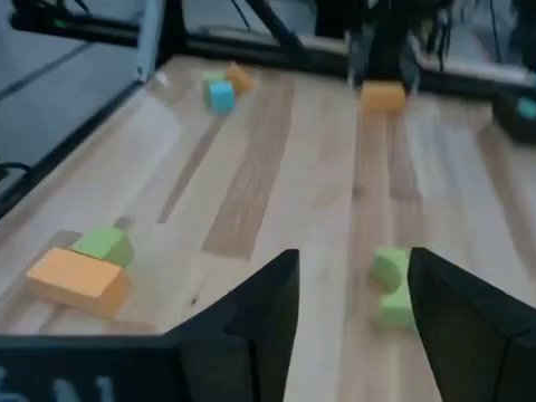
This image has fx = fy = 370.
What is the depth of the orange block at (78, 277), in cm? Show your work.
Actual size ≈ 3.8 cm
Endpoints: (69, 306), (86, 255)
Apparent size = sqrt((86 - 69)^2 + (306 - 255)^2) = 54 px
Depth = focal length * actual size / apparent size = 370 * 3.8 / 54 = 26.0 cm
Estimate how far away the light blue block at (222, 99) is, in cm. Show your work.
Actual size ≈ 4.0 cm
Endpoints: (221, 81), (223, 111)
Apparent size = sqrt((223 - 221)^2 + (111 - 81)^2) = 30 px
Depth = focal length * actual size / apparent size = 370 * 4.0 / 30 = 49.3 cm
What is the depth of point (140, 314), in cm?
28.0
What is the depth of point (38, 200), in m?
0.35
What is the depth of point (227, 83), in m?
0.50
